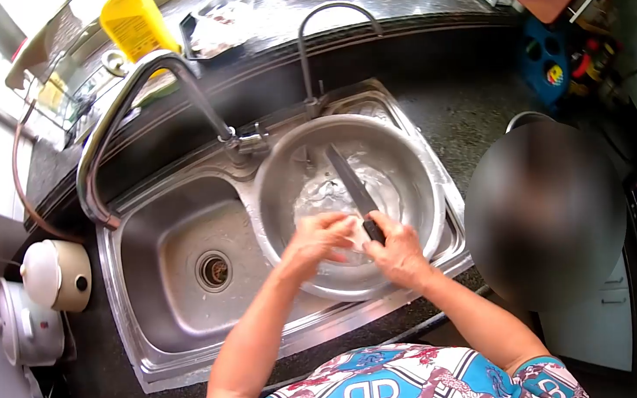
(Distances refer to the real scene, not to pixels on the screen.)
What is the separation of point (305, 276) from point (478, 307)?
22.6cm

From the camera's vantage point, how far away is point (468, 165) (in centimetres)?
48.2

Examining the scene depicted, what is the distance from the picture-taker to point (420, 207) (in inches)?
19.52

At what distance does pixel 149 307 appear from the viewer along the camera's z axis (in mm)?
566

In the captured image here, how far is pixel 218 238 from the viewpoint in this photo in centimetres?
66.3

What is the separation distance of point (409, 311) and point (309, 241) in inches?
9.09

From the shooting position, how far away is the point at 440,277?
311 mm

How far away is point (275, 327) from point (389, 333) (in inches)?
8.38

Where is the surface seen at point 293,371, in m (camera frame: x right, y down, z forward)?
(-0.049, 0.300, 0.396)

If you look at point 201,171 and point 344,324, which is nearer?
point 344,324

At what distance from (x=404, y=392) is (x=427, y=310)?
0.888 feet

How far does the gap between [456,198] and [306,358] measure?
0.406m

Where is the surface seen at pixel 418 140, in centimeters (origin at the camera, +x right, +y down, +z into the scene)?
(19.7, -11.9, 49.8)

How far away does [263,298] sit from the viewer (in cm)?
30.8

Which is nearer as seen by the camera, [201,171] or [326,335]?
[326,335]

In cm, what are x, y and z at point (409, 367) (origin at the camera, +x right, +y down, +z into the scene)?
(8.1, 15.2, 19.7)

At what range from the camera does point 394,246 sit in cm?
32.8

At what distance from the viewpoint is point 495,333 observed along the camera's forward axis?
246 millimetres

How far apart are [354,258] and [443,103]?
0.395 metres

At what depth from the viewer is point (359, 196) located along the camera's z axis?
1.418ft
